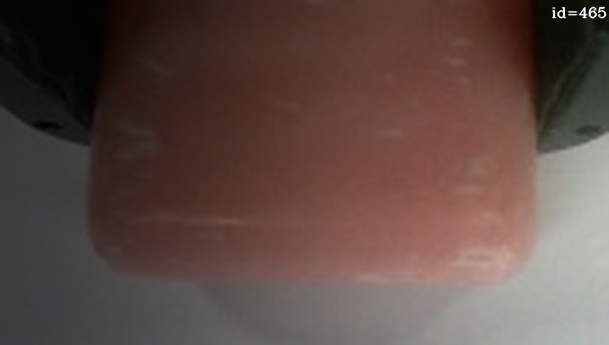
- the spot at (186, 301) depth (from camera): 118 millimetres.
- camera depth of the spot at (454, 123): 77 millimetres.
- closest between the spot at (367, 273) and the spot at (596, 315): The spot at (367, 273).
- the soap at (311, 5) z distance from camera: 80 millimetres.
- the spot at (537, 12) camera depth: 80 millimetres.
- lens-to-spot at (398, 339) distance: 110 millimetres.
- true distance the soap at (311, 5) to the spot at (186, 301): 56 millimetres.
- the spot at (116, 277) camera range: 121 millimetres.
